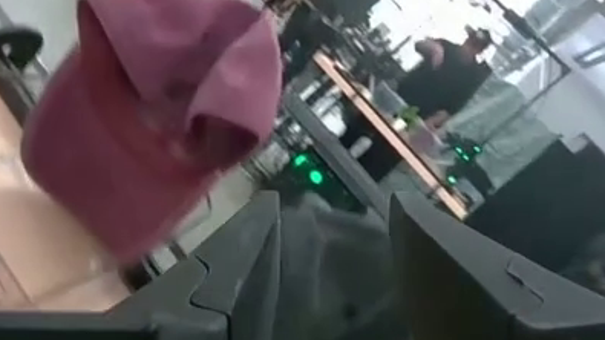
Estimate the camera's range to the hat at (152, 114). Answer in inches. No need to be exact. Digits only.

16

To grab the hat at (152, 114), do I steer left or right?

left

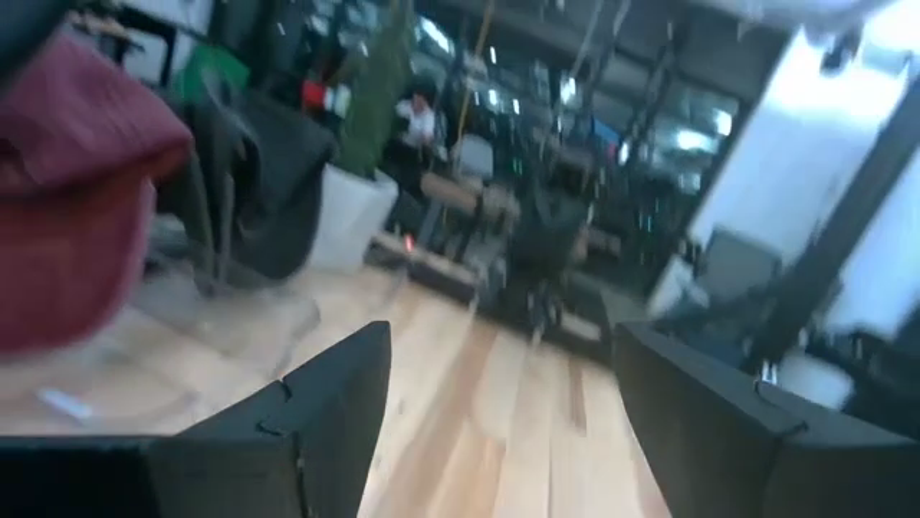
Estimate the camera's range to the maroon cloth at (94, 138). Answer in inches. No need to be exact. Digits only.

11

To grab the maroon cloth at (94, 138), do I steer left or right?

left

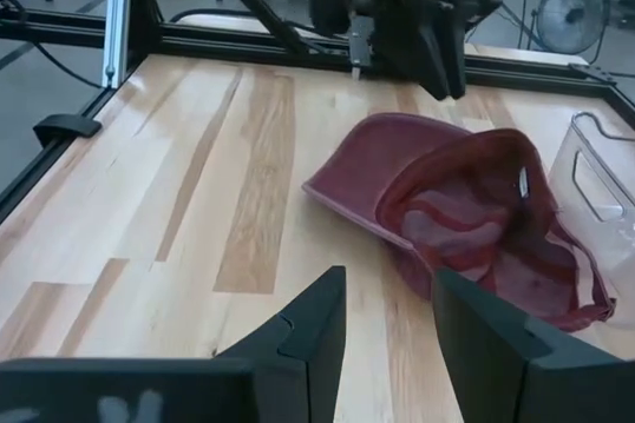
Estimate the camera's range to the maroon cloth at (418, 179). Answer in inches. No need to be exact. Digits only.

14

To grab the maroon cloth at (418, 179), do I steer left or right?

right

